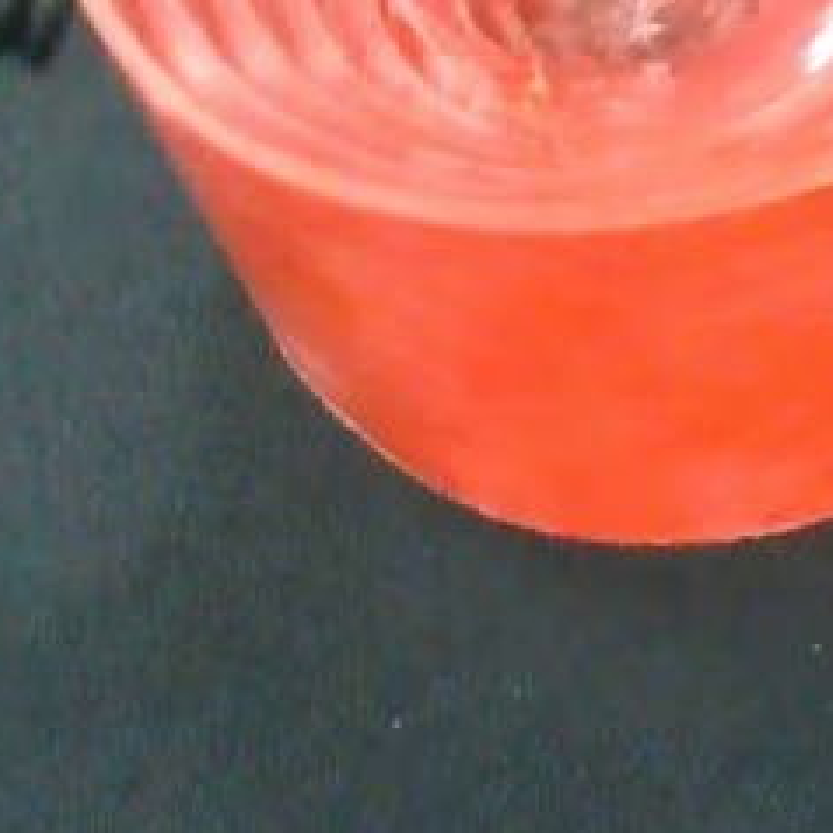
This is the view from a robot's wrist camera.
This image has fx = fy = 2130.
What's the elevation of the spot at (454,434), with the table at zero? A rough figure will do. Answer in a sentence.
Its height is 15 millimetres.
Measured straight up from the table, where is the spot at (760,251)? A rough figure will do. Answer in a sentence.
It's 43 millimetres up.
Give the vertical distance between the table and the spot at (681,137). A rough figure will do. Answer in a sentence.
Its height is 29 millimetres.
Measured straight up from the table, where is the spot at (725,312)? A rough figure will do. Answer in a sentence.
It's 37 millimetres up.
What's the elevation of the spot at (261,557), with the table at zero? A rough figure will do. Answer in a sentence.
Its height is 0 millimetres.
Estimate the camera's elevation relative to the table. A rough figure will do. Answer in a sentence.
The camera is at 169 millimetres.
